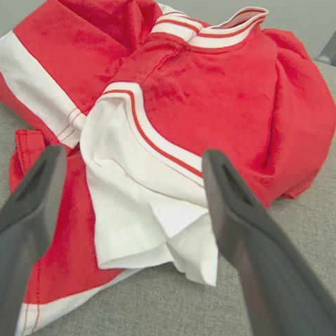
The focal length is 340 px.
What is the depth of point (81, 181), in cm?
21.9
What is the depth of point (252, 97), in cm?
26.2
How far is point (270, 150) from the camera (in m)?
0.23
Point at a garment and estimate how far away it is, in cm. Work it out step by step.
Position in the image: (216, 90)
Edges: (9, 168), (332, 140)
Apparent span = sqrt((332 - 9)^2 + (168 - 140)^2) = 324 px
Real span: about 23.1 cm
Depth = focal length * real span / apparent span = 340 * 23.1 / 324 = 24.2 cm
